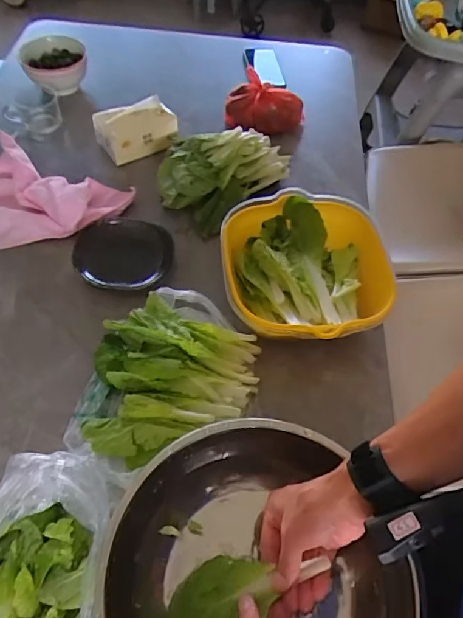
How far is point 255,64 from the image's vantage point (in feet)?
3.811

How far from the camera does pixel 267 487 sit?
21.81 inches

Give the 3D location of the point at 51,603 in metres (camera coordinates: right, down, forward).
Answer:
(-0.176, 0.289, 0.459)

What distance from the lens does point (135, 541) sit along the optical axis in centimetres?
50.7

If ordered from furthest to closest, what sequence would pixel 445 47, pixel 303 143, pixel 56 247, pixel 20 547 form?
pixel 445 47 > pixel 303 143 > pixel 56 247 > pixel 20 547

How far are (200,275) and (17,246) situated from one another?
0.965 ft

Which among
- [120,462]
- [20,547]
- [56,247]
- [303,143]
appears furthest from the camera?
[303,143]

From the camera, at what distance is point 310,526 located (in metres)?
0.446

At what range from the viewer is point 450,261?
1126 mm

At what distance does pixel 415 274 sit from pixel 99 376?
819 millimetres

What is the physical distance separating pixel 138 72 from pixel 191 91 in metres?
0.124

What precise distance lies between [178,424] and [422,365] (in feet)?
2.213

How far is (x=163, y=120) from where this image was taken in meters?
0.861

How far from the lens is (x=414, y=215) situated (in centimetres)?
137.3

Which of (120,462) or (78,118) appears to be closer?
(120,462)

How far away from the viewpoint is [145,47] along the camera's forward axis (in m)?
1.057

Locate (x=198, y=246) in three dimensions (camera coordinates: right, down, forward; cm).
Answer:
(-5.3, -10.1, 76.2)

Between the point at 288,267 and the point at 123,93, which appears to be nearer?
the point at 288,267

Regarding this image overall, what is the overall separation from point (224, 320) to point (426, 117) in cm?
123.3

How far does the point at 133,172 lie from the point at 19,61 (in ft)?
1.068

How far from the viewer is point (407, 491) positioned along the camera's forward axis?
0.414 meters

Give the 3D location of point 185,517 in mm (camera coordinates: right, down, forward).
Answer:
(-53, 240, 537)

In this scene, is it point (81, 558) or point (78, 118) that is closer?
point (81, 558)
